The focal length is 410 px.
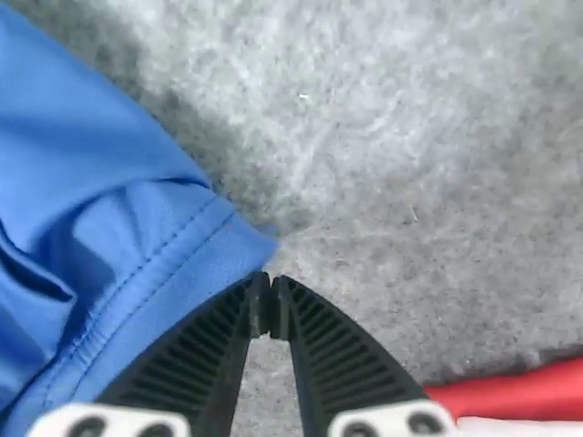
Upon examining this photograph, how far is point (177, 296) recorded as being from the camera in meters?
0.131

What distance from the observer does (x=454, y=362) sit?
0.178 meters

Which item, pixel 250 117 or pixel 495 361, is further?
pixel 495 361

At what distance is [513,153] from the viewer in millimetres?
142

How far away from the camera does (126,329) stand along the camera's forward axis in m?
0.133

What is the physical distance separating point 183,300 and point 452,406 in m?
0.119

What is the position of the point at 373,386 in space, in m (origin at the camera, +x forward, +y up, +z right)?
(0.085, -0.035, 0.018)

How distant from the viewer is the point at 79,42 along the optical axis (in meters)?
0.126

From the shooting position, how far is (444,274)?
0.526 ft

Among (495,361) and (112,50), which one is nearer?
(112,50)

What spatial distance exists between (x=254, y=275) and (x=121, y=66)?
7.7cm

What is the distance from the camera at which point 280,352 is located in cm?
17.4

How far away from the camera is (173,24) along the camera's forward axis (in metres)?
0.125

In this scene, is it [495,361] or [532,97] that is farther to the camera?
[495,361]

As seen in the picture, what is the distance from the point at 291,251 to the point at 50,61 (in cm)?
9.6

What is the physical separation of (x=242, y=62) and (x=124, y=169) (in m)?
0.049

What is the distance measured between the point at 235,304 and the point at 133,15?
9.0 cm

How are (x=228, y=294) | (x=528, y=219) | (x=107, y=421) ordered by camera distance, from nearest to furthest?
(x=107, y=421) → (x=228, y=294) → (x=528, y=219)

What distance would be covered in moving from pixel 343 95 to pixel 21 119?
0.309 ft

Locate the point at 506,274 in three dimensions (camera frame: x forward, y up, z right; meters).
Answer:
(0.161, -0.023, 0.085)

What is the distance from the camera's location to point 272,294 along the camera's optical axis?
0.414 ft

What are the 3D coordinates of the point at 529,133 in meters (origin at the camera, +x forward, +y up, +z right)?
(0.139, 0.027, 0.082)

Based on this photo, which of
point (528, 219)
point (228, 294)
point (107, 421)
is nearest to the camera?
point (107, 421)
